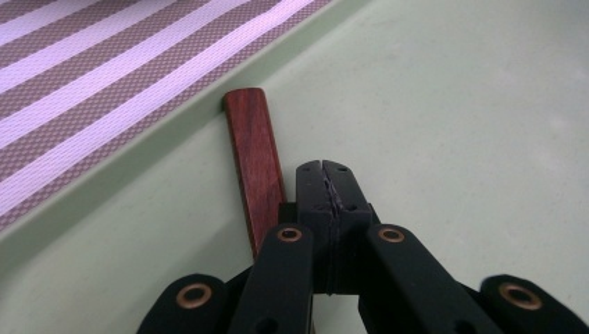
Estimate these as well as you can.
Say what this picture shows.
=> A black gripper is positioned over a reddish-brown, wood-like bar lying on a pale green, tray-like surface.
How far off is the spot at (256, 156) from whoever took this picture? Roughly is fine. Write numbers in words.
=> eleven centimetres
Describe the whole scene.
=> A pale green surface with a raised rim, resembling a tray, fills most of the view, and a reddish-brown bar with a wood-like grain lies on it near the rim. A black gripper with copper-coloured rings at its joints reaches in from the bottom and partly covers the bar. Beyond the rim, at the upper left, is a woven-looking material with pale lilac and brownish stripes.
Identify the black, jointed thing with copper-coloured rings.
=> A robotic gripper
